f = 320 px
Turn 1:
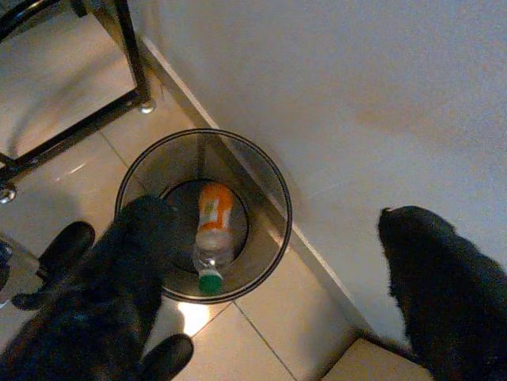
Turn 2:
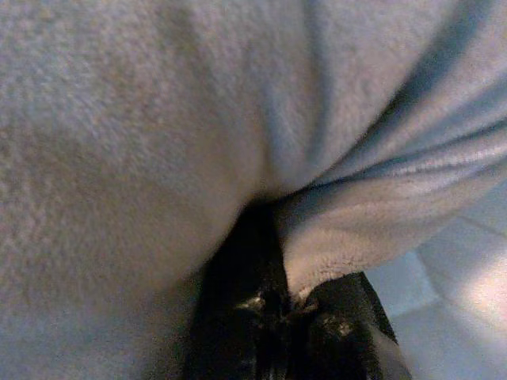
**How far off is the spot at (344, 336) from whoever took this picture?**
0.056 m

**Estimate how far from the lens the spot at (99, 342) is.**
0.061 m

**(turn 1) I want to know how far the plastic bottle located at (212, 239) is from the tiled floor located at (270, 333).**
0.250 m

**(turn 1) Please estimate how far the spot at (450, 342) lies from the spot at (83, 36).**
0.759 m

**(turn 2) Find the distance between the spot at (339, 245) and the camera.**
0.066 m

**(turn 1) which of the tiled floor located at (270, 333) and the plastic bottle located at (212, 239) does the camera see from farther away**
the tiled floor

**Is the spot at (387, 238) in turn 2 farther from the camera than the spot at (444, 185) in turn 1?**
no

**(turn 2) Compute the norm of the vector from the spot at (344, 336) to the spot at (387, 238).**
0.022 m

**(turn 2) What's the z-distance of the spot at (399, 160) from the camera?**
0.064 m

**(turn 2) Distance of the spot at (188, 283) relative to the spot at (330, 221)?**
0.031 m

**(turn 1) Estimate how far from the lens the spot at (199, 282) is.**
0.485 m

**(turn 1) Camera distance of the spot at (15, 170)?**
0.604 m

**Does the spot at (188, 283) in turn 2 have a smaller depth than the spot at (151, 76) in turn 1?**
yes

